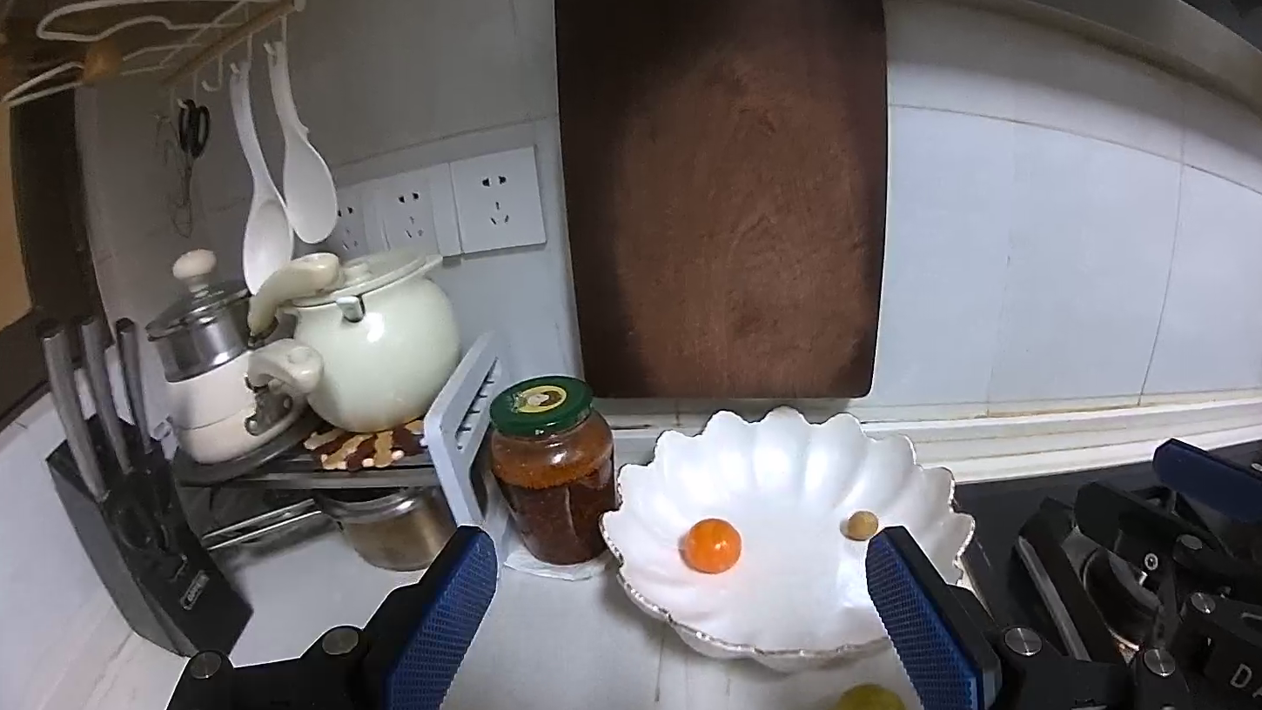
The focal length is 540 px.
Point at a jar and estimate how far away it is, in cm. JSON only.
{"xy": [548, 442], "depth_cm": 38.7}
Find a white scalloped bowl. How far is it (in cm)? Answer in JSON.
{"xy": [790, 607], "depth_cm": 37.6}
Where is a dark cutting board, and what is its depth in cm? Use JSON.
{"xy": [722, 123], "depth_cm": 38.4}
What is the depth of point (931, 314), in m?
0.475
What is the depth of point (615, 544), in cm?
37.4
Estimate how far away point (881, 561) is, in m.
0.105
